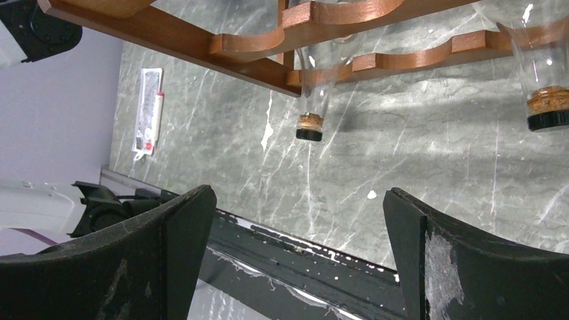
Input: Should someone behind the camera, looking the same way, grab the rack at (109,8) with their left or right hand if they want to reach across their body?
Output: Right
Input: To find the black cap at (550,121) in a copy of this photo rotated 180 degrees, should you look on the right or left?
Output: Left
Input: If the gripper and the black cap at (550,121) were listed in the camera's left-to-right order, would the black cap at (550,121) come first?
Output: No
Input: If the photo were mistakenly rotated 180 degrees and then flipped left-to-right, which side of centre would the rack at (109,8) be on, left or right?
Output: Left
